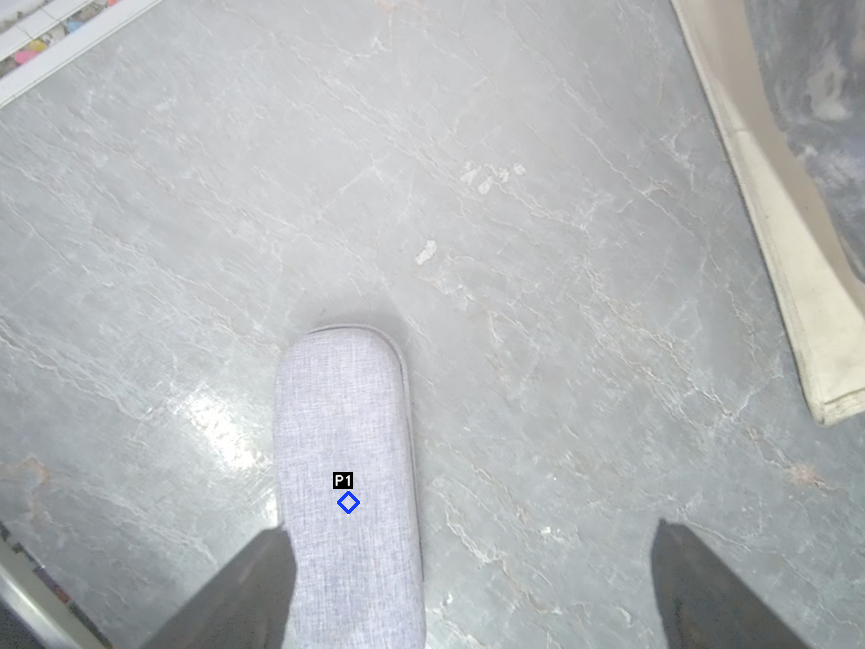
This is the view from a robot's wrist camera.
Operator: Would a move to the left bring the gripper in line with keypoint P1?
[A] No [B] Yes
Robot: B
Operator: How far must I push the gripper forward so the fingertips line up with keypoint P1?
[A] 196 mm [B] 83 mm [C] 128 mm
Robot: B
